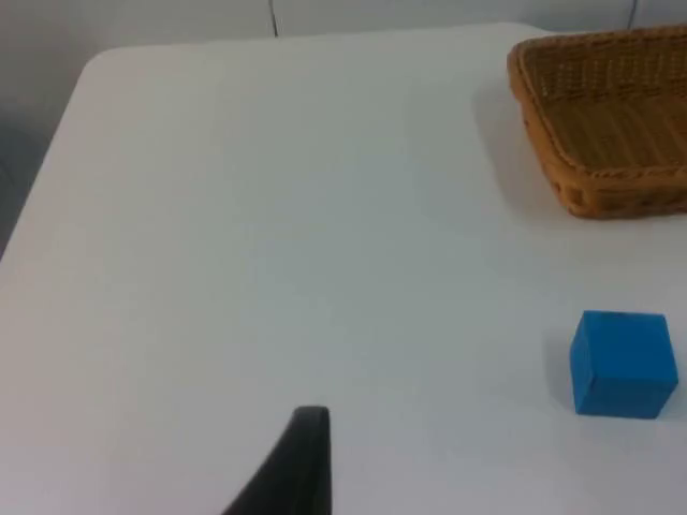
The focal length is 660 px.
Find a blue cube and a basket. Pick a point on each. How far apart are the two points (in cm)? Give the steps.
Blue cube: pixel (623, 364), depth ≈ 39.6 cm
Basket: pixel (601, 193), depth ≈ 48.2 cm
Difference in the image plane ≈ 11.4 cm
Depth difference = 48.2 - 39.6 = 8.6 cm
Distance = √(difference in the image plane² + depth difference²) = √(11.4² + 8.6²) = 14.3 cm
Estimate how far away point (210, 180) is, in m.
0.596
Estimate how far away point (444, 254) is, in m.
0.523
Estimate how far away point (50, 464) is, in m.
0.426
